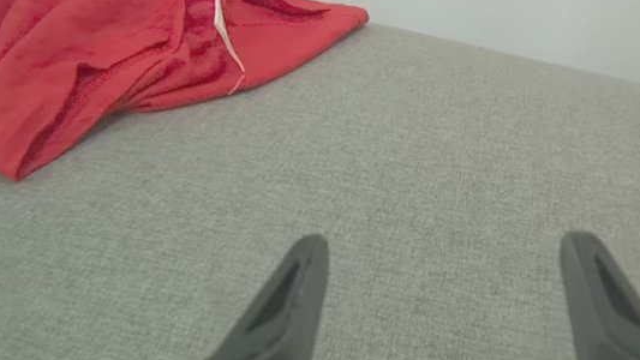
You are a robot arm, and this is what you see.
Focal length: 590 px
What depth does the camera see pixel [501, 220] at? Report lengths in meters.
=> 0.243 m.
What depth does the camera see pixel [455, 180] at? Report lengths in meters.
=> 0.266 m.
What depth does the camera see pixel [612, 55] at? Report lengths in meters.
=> 0.559 m.
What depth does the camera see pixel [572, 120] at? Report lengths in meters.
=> 0.324 m.
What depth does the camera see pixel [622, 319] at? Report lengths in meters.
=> 0.080 m.
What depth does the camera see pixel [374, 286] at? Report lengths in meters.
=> 0.215 m.
